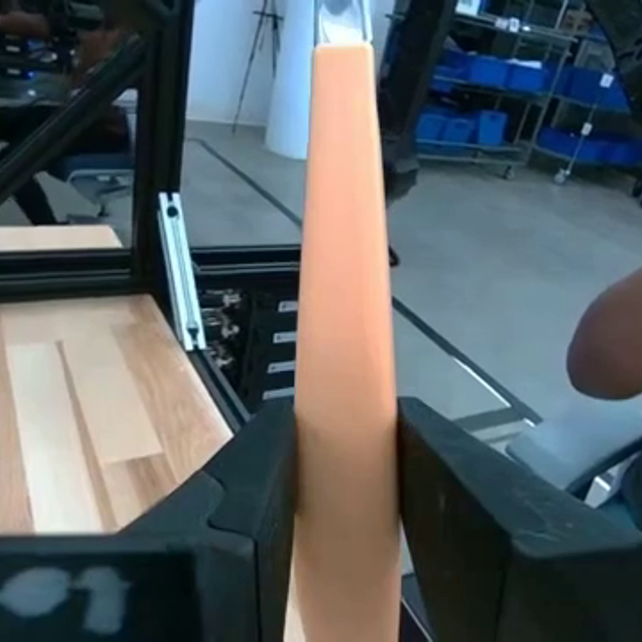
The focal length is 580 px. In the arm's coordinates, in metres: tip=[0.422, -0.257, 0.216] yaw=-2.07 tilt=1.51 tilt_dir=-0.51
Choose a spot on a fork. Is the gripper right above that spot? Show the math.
Fork: at (346, 268)
Where the gripper would land: (351, 429)
Offset right in the image ≈ -0.007 m
Offset up in the image ≈ 0.010 m
Image right, in the arm's axes = (cos(yaw), sin(yaw)) = (cos(-2.07), sin(-2.07)) = (-0.479, -0.878)
Image up, in the arm's axes = (-sin(yaw), cos(yaw)) = (0.878, -0.479)
Move = offset right × image right + offset up × image up = -0.007 × (-0.479, -0.878) + 0.010 × (0.878, -0.479) = (0.012, 0.001) m
Target = tip + move = (0.422, -0.257) + (0.012, 0.001) = (0.434, -0.256) m
Distance to move = √(0.012² + 0.001²) = 0.012 m
Lined up (within 0.02 m)? 0.012 < 0.02, so yes
